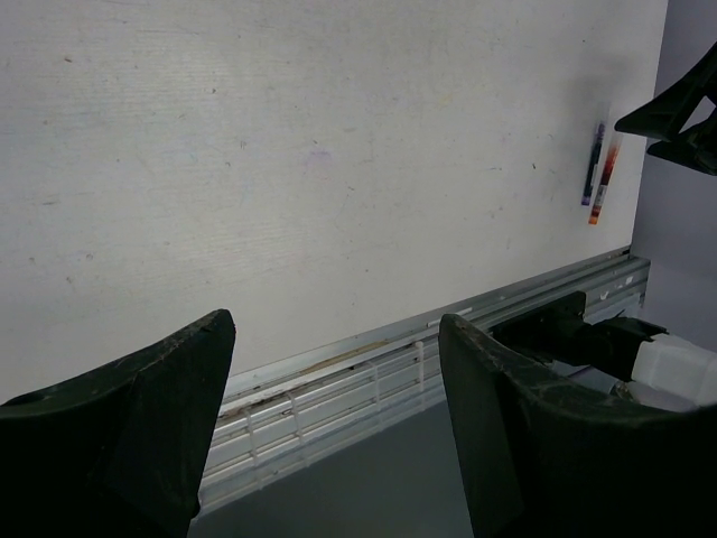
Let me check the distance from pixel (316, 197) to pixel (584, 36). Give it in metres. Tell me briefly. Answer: About 0.418 metres.
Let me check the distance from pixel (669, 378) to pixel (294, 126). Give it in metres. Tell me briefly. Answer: About 0.486 metres.
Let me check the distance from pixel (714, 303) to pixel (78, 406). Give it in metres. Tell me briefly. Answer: About 0.899 metres.
